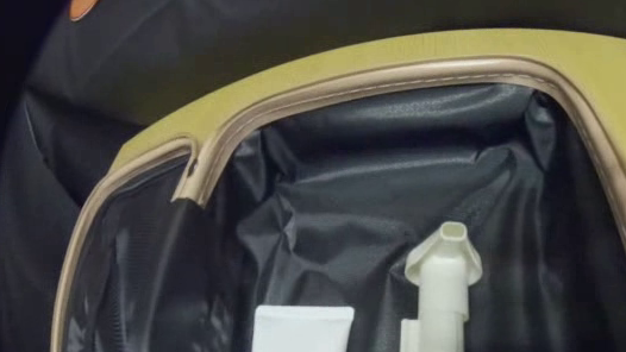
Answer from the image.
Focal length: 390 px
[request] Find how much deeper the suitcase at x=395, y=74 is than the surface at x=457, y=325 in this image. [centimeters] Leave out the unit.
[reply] 14.4
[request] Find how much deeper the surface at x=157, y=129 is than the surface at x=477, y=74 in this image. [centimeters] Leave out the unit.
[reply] 30.0
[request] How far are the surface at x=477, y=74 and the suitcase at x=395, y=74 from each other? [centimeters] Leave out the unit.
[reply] 5.7
